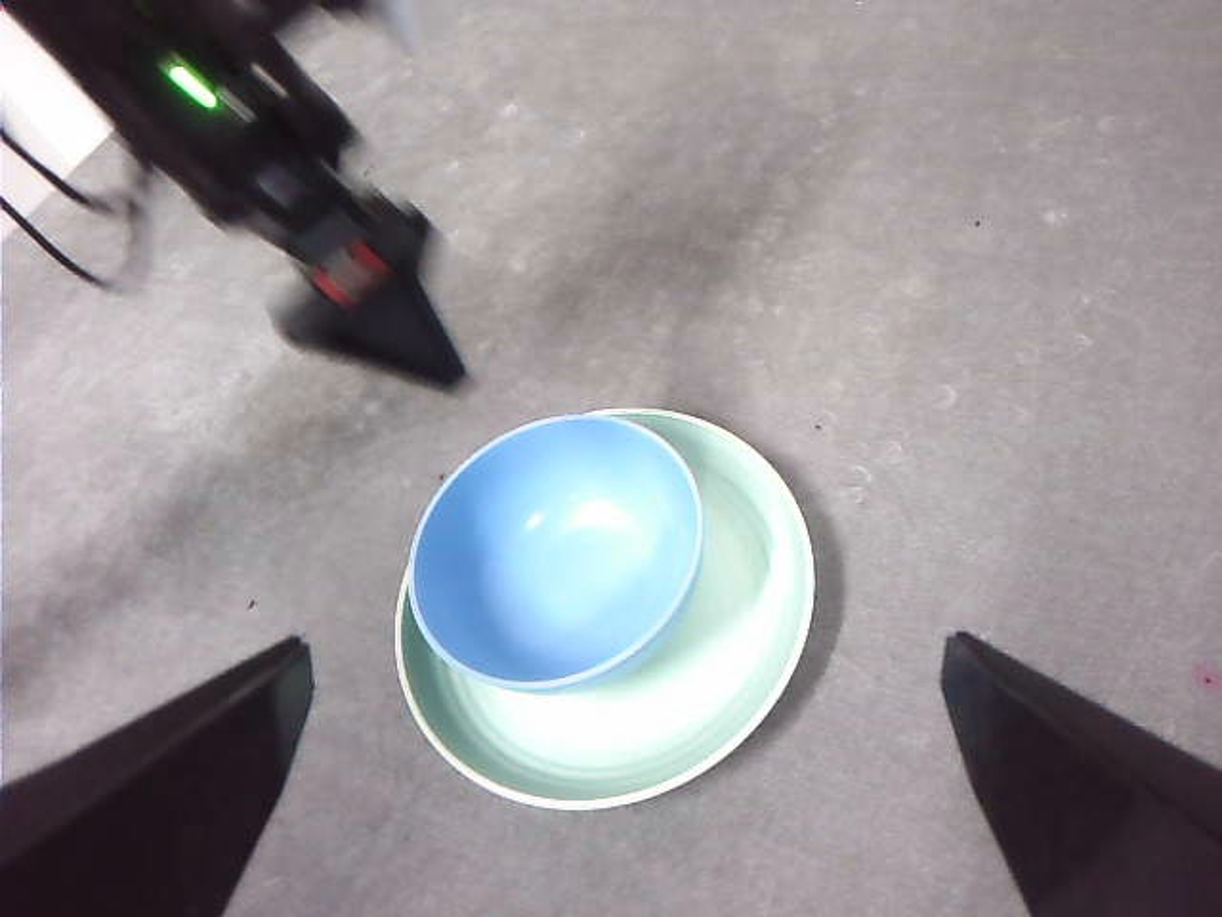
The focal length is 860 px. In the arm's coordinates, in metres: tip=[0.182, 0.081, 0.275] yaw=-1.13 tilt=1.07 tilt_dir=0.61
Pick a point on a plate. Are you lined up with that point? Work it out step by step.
Plate: pixel (745, 612)
Spot straight below the gripper: below the image
Offset right in the image ≈ -0.016 m
Offset up in the image ≈ 0.139 m
Image right, in the arm's axes = (cos(yaw), sin(yaw)) = (cos(-1.13), sin(-1.13)) = (0.427, -0.904)
Image up, in the arm's axes = (-sin(yaw), cos(yaw)) = (0.904, 0.427)
Move = offset right × image right + offset up × image up = -0.016 × (0.427, -0.904) + 0.139 × (0.904, 0.427) = (0.119, 0.074) m
Target = tip + move = (0.182, 0.081) + (0.119, 0.074) = (0.301, 0.155) m
Distance to move = √(0.119² + 0.074²) = 0.140 m
Lined up (within 0.02 m)? 0.140 ≥ 0.02, so no
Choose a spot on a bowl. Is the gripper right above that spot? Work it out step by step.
Bowl: pixel (556, 551)
Spot straight below the gripper: below the image
Offset right in the image ≈ -0.109 m
Offset up in the image ≈ 0.183 m
Image right, in the arm's axes = (cos(yaw), sin(yaw)) = (cos(-1.13), sin(-1.13)) = (0.427, -0.904)
Image up, in the arm's axes = (-sin(yaw), cos(yaw)) = (0.904, 0.427)
Move = offset right × image right + offset up × image up = -0.109 × (0.427, -0.904) + 0.183 × (0.904, 0.427) = (0.119, 0.177) m
Target = tip + move = (0.182, 0.081) + (0.119, 0.177) = (0.301, 0.258) m
Distance to move = √(0.119² + 0.177²) = 0.213 m
Lined up (within 0.02 m)? 0.213 ≥ 0.02, so no
